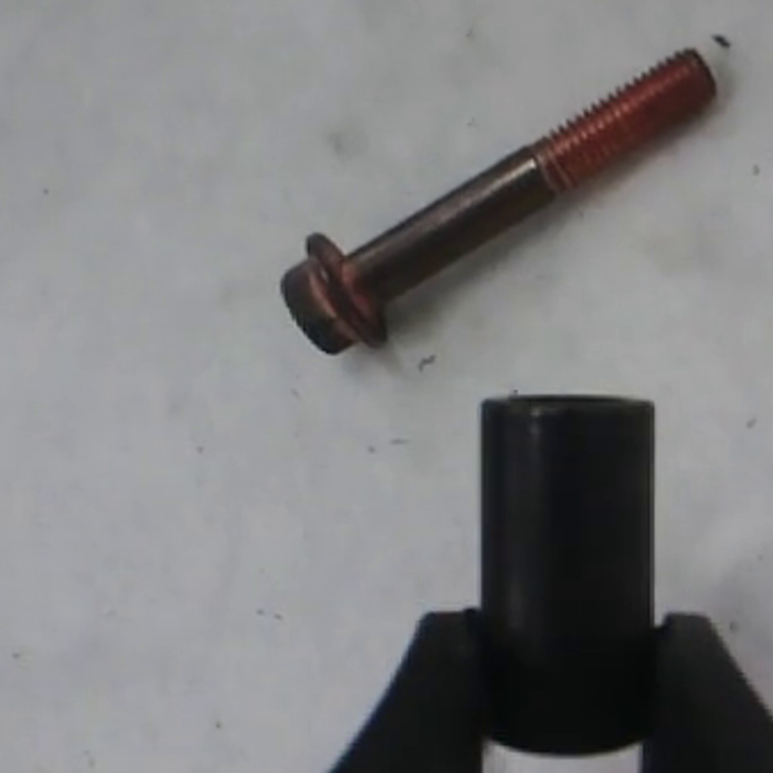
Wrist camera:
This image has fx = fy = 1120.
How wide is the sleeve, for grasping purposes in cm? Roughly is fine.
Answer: 2 cm.
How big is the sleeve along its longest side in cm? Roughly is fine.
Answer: 4 cm.
